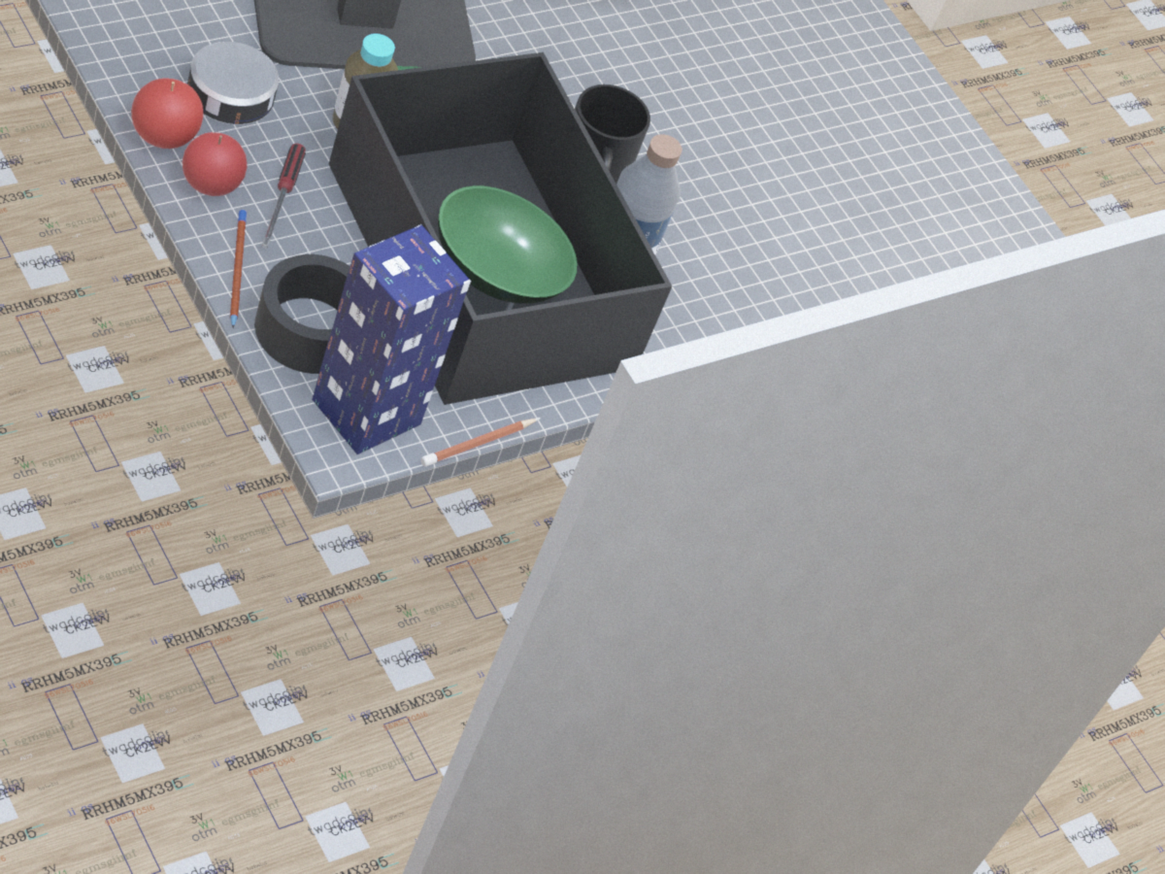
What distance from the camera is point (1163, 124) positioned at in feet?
14.008

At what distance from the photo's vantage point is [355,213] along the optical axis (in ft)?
8.059

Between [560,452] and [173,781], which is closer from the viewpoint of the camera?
[173,781]

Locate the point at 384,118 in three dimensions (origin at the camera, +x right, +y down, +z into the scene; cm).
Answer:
(-18.8, -30.2, 246.8)

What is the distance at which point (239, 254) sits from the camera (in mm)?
2387

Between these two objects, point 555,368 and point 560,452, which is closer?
point 555,368

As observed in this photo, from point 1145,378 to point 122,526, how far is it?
1.521 m

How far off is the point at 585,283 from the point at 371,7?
14.56 inches

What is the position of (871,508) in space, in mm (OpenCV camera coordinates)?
(233, 57, 2089)

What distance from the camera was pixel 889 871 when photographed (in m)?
2.968

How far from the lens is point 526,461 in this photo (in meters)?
3.486

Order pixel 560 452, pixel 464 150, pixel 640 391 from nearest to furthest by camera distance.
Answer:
pixel 640 391 < pixel 464 150 < pixel 560 452

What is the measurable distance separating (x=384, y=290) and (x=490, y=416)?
0.806ft

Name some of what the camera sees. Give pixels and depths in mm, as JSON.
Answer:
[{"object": "pencil", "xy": [476, 442], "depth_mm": 2323}, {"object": "bowl", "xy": [506, 245], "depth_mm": 2475}]

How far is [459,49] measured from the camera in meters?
2.628

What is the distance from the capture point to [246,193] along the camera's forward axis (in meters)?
2.445

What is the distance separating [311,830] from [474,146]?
0.928 metres

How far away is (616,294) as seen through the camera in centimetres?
232.3
